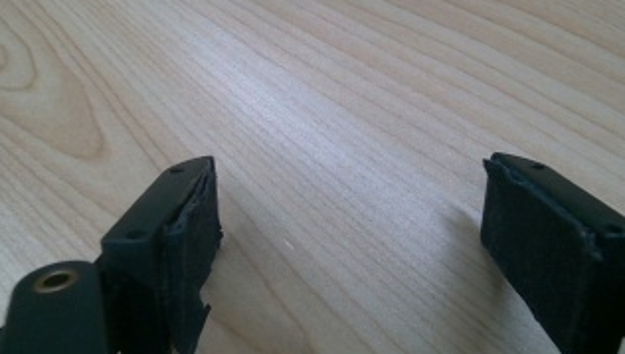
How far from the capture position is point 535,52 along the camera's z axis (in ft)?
0.440

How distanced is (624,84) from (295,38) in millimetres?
102

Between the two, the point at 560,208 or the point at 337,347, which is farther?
the point at 337,347

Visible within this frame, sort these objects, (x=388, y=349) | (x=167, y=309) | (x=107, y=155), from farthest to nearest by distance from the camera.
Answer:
(x=107, y=155) → (x=388, y=349) → (x=167, y=309)

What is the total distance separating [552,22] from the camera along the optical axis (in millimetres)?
140

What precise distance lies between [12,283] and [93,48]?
74 mm

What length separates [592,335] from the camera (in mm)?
66

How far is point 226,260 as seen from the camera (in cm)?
10.5

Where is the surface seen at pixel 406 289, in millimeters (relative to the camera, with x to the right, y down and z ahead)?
(22, 26, 101)

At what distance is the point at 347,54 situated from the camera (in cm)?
13.4

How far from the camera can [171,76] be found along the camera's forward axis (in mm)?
130

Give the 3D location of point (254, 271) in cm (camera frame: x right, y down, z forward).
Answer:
(-1.4, 2.2, 10.3)

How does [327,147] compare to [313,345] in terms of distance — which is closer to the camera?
[313,345]

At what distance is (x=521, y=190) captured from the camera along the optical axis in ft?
0.260

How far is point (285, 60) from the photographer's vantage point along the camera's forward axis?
13.3 cm

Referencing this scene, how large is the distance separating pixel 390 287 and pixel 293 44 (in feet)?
0.264

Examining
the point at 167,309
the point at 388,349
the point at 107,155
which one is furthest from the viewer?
the point at 107,155

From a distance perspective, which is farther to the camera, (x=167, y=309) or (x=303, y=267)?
(x=303, y=267)

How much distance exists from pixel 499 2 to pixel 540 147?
58 mm

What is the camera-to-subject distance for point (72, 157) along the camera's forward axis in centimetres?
11.8

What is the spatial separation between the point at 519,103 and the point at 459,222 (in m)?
0.044

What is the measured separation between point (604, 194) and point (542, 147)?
0.062ft

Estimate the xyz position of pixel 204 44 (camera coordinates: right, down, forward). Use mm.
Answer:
(-35, -43, 136)
